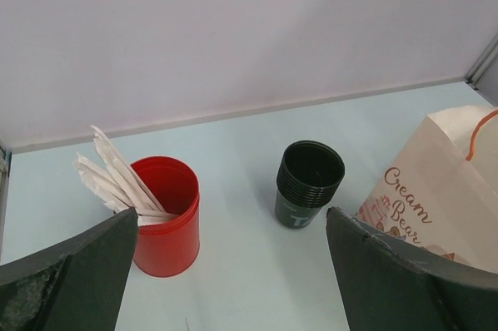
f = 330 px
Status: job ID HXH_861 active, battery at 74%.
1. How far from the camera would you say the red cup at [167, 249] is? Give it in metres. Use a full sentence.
As far as I can tell, the red cup at [167, 249] is 0.41 m from the camera.
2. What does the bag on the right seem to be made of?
Paper, by the look of it.
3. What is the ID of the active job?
The active job ID is HXH_861.
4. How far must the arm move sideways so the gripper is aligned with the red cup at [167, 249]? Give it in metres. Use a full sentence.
The arm's lateral step to align the jaws with the red cup at [167, 249] is 0.08 m to the left.
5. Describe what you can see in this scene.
A red container with folded white paper or napkins sticking out stands on a pale tabletop, with a dark stack of cups to its right. A light bag with writing and an orange handle is at the right edge. Two dark gripper fingers reach in from the bottom, and a plain pale wall is behind the table.
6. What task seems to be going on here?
The gripper may be about to pick up or move one of the items on the table, though it isn't holding anything yet.
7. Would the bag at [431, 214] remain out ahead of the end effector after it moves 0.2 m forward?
Nope.
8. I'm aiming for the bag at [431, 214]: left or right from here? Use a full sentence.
Relative to the gripper, the bag at [431, 214] is on the right.
